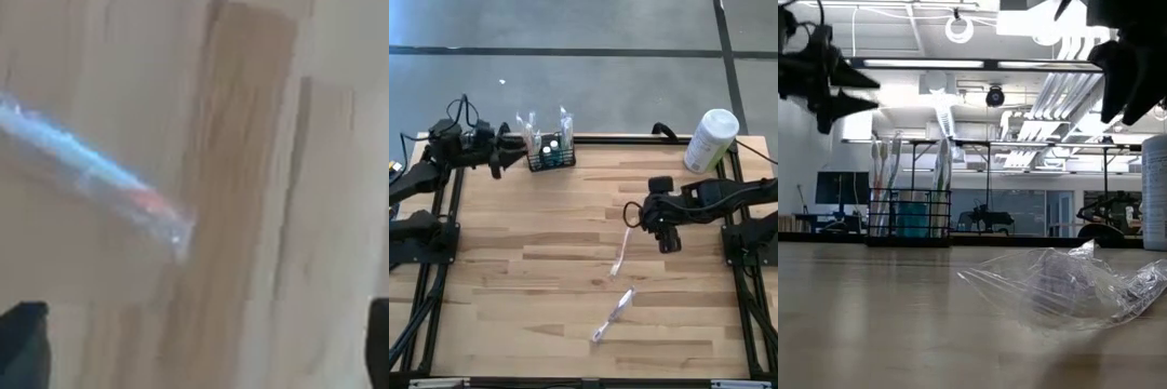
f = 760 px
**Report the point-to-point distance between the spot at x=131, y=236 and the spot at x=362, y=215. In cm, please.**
Approx. 9.8 centimeters

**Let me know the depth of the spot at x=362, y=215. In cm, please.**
Approx. 30.9 centimeters

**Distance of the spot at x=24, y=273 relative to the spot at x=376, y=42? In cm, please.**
Approx. 16.8 centimeters

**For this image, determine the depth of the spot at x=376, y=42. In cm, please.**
Approx. 31.2 centimeters

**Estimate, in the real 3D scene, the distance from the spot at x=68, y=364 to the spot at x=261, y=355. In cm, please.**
Approx. 7.6 centimeters

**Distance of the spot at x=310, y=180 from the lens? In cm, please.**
Approx. 30.0 centimeters

